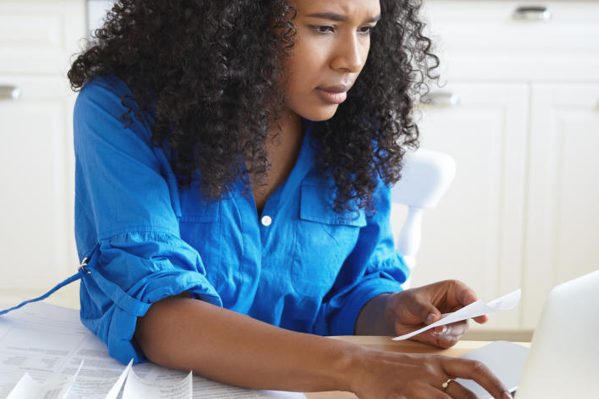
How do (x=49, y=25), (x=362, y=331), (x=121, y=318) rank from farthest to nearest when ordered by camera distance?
(x=49, y=25)
(x=362, y=331)
(x=121, y=318)

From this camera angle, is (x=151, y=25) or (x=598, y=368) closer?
(x=598, y=368)

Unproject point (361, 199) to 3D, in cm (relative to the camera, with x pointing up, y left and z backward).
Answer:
(0, -8, -141)

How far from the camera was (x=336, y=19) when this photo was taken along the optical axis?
1.25 metres

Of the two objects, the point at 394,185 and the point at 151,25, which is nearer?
the point at 151,25

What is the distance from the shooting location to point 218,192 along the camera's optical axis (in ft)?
4.20

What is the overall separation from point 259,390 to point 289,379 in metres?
0.04

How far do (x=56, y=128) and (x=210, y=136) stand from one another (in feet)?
4.51

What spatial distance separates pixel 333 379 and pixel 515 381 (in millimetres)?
201

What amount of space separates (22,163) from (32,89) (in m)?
0.18

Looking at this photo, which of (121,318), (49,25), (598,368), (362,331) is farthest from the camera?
(49,25)

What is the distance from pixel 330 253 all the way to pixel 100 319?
339 millimetres

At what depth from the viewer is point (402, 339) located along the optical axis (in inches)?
47.8

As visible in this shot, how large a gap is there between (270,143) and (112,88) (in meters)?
0.22

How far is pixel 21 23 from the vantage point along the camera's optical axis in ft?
8.17

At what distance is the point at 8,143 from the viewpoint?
8.46ft

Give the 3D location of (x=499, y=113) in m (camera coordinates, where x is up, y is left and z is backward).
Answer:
(0.20, -0.48, -2.54)

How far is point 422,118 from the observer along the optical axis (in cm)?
251

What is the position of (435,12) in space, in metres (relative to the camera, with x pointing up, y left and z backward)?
(0.43, -0.31, -2.46)

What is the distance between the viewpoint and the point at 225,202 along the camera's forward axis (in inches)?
52.1

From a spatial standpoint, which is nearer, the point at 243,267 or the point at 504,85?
the point at 243,267

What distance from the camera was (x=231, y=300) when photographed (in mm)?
1359

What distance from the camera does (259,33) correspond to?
1268 mm
